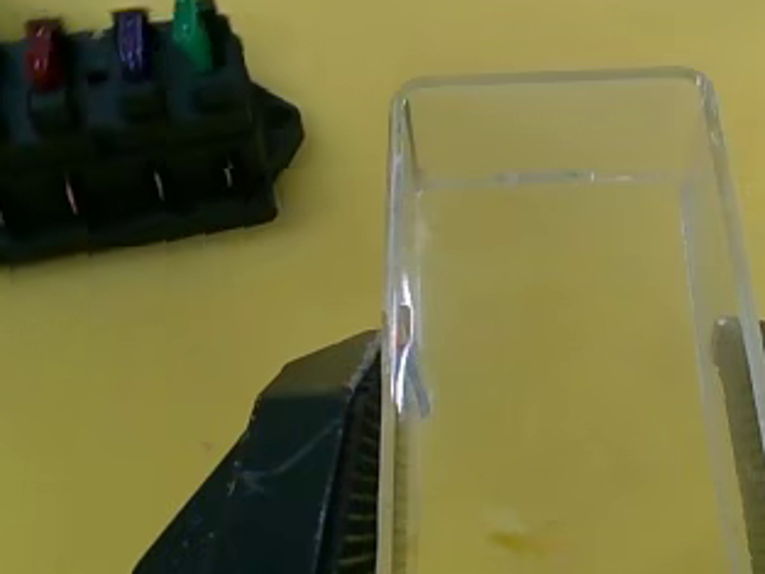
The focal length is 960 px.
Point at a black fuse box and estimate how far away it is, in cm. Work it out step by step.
Position in the image: (128, 133)
Edges: (93, 32), (131, 246)
Span in the image = √((131 − 93)² + (246 − 32)²) = 217 px
Real span ≈ 4.5 cm
Depth = focal length × real span / span in the image = 960 × 4.5 / 217 = 19.9 cm
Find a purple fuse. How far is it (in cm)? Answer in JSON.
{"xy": [128, 18], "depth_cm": 19.7}
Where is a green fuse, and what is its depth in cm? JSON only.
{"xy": [189, 28], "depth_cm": 19.7}
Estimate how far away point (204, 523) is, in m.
0.066
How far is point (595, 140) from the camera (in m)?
0.117
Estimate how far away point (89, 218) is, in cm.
19.8
